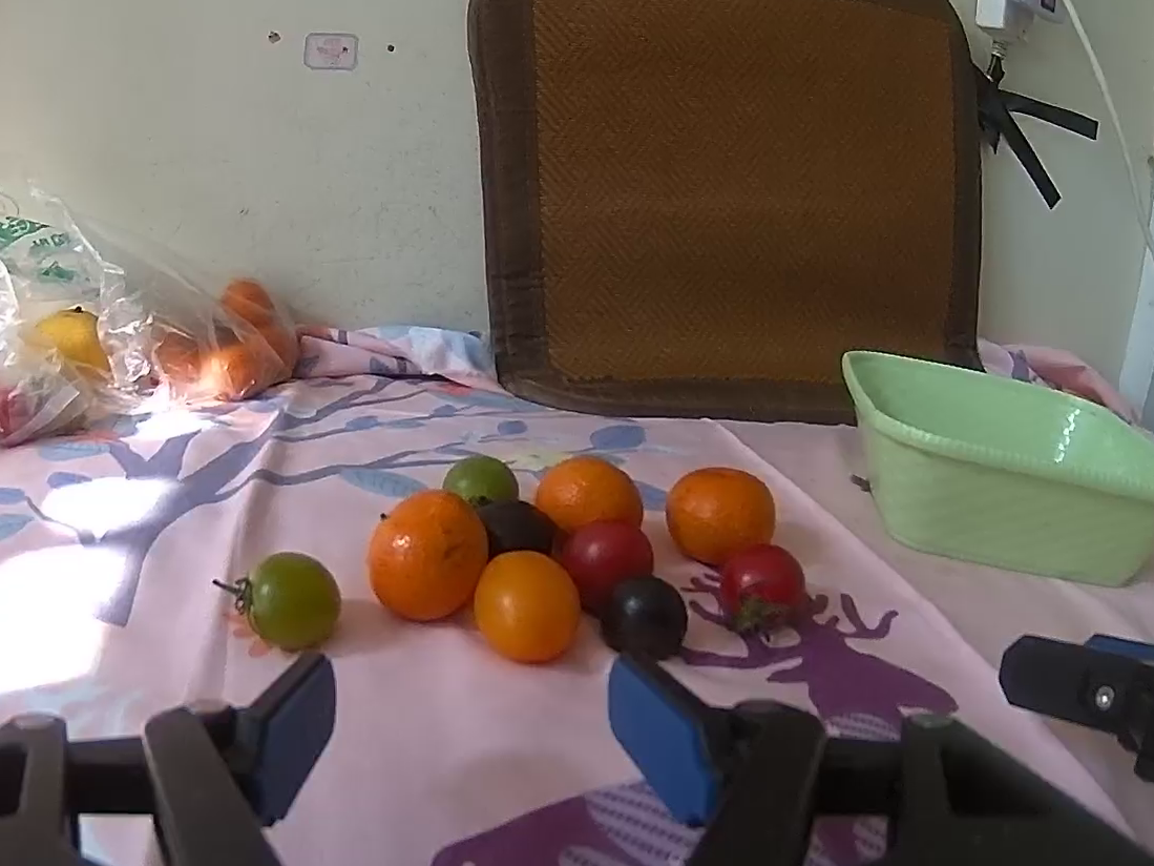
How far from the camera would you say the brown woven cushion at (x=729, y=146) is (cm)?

Around 46.8 cm.

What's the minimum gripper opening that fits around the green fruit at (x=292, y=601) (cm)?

Around 2.7 cm.

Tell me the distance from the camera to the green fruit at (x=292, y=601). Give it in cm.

Around 21.0 cm.

